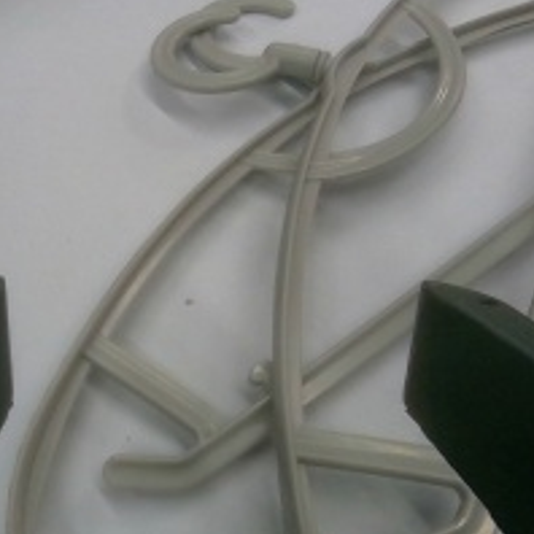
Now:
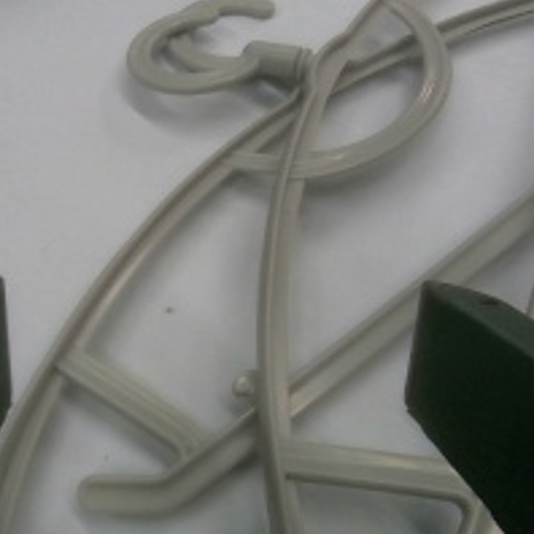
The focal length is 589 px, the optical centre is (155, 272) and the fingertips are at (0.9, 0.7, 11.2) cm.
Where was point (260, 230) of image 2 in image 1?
[277, 228]
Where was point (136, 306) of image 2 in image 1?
[158, 297]
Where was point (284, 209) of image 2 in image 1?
[301, 208]
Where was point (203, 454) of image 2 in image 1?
[221, 438]
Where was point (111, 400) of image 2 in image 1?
[135, 385]
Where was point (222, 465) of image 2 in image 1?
[238, 448]
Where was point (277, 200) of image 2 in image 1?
[294, 199]
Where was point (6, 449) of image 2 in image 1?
[38, 428]
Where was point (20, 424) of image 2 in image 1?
[51, 406]
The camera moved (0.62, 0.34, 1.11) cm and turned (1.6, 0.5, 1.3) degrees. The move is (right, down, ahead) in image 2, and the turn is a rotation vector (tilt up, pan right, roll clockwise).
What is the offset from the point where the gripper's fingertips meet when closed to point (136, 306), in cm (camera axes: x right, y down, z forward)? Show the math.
In image 1: (158, 297)
Lens distortion: small
With the camera's turn undone = (158, 297) rotated by (-1.6, -0.5, -1.3) degrees = (154, 313)
Shift in x = 154 - 136 = 18 px
Pixels from centre = 154 - 155 = -1 px
Depth = (focal length * move right - pixels from centre * move ahead) / shift = (589 * 0.62 - (-1) * 1.11) / 18 = (365.18 - (-1.11)) / 18 = 366.29 / 18 = 20.3 cm
Right of the camera = (x - centre x) * depth / focal length = (136 - 155) * 20.3 / 589 = -0.7 cm
Down from the camera = (y - centre y) * depth / focal length = (306 - 272) * 20.3 / 589 = 1.2 cm
Offset = (right, down, depth) - fingertips = (-0.7, 1.2, 20.3) - (0.9, 0.7, 11.2) = (-1.6, 0.5, 9.1) cm
Between the fingers? no
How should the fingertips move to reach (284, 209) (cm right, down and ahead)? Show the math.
In image 1: (301, 208)
Lens distortion: small
With the camera's turn undone = (301, 208) rotated by (-1.6, -0.5, -1.3) degrees = (294, 221)
Shift in y = 221 - 209 = 12 px
Pixels from centre = 221 - 272 = -51 px
Depth = (focal length * move down - pixels from centre * move ahead) / shift = (589 * 0.34 - (-51) * 1.11) / 12 = (200.26 - (-56.61)) / 12 = 256.87 / 12 = 21.4 cm
Right of the camera = (x - centre x) * depth / focal length = (284 - 155) * 21.4 / 589 = 4.7 cm
Down from the camera = (y - centre y) * depth / focal length = (209 - 272) * 21.4 / 589 = -2.3 cm
Offset = (right, down, depth) - fingertips = (4.7, -2.3, 21.4) - (0.9, 0.7, 11.2) = (3.8, -3.0, 10.2) cm
Between the fingers? no
